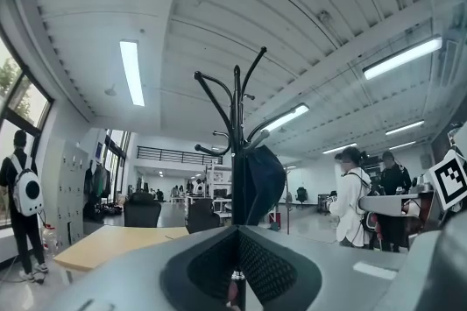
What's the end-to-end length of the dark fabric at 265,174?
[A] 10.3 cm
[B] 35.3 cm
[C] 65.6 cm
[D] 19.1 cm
D
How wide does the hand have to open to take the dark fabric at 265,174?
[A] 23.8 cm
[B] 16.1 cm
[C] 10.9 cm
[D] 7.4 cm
C
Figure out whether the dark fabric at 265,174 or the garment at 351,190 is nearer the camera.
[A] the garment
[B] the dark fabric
B
